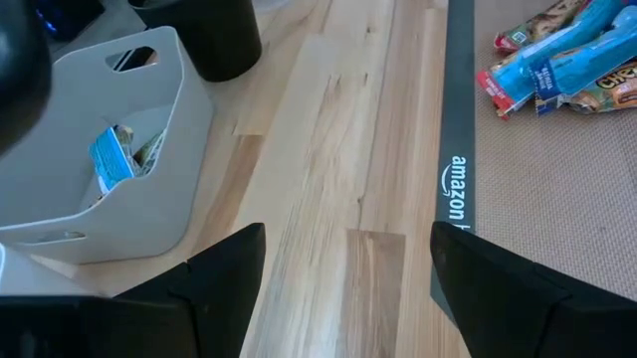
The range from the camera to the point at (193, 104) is 11 inches.
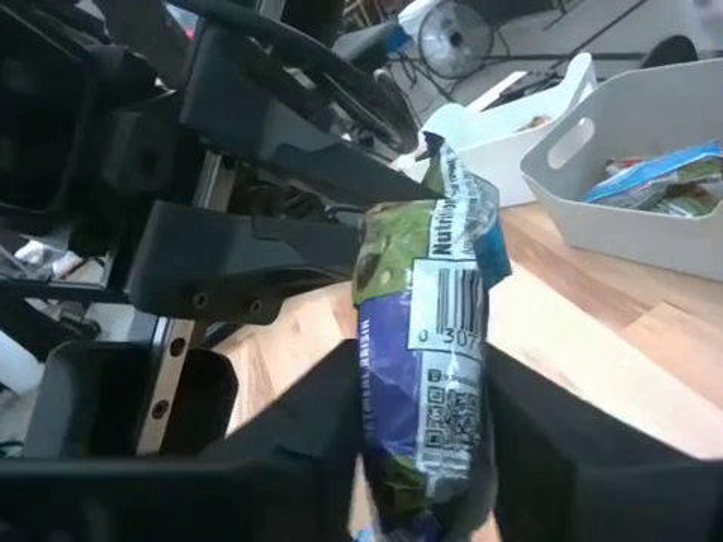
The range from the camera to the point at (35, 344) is 23 inches.
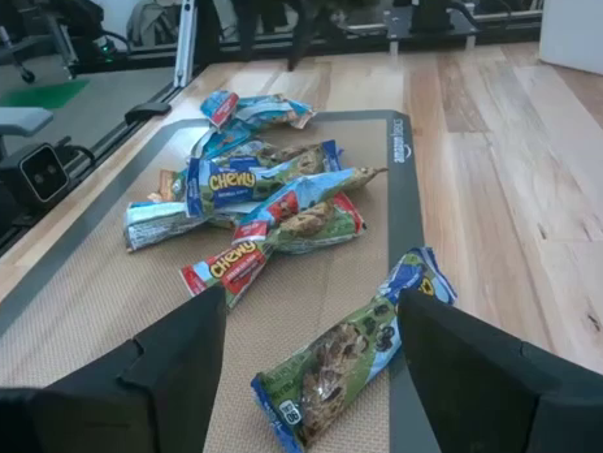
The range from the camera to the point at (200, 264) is 11 inches.
